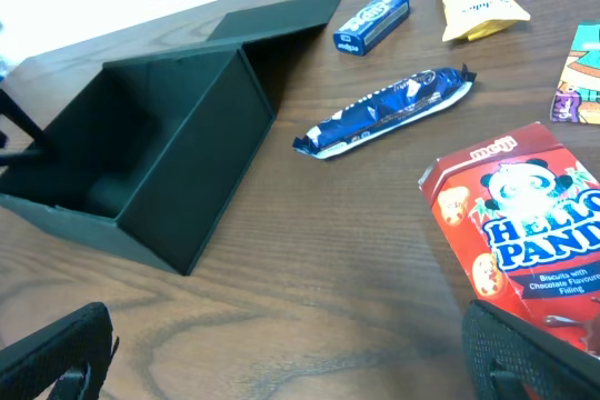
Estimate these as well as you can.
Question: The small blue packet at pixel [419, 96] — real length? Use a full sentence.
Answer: The object referred to as the small blue packet at pixel [419, 96] is roughly 148 millimetres long.

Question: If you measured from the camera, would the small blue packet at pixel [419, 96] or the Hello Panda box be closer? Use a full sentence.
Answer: Of the small blue packet at pixel [419, 96] and the Hello Panda box, the one in front from the camera's view is the Hello Panda box.

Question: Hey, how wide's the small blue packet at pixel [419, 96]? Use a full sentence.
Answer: A gripper closing on the small blue packet at pixel [419, 96] needs an opening of about 32 millimetres.

